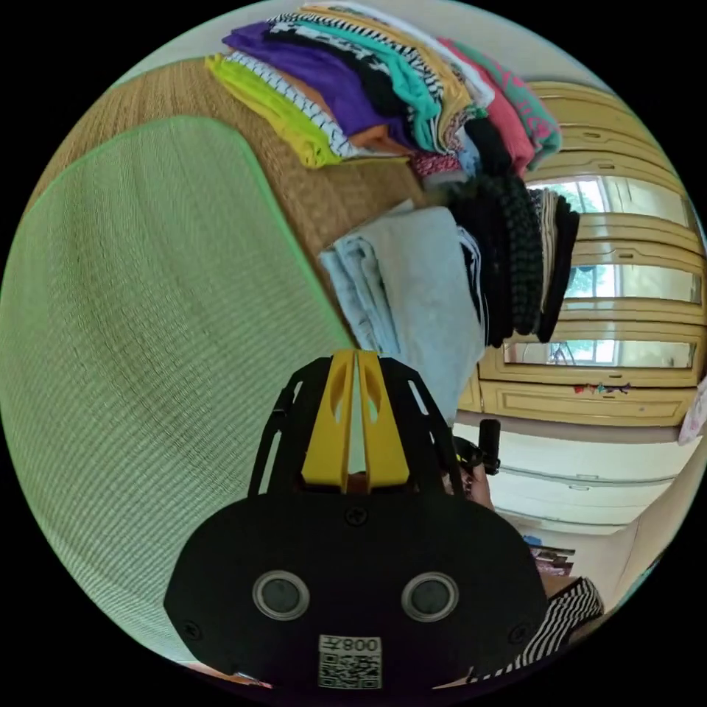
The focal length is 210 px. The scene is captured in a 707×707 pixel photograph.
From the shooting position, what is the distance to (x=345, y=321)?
1.007 feet

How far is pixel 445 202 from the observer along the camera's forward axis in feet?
1.709

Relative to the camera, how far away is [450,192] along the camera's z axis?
1.640 feet
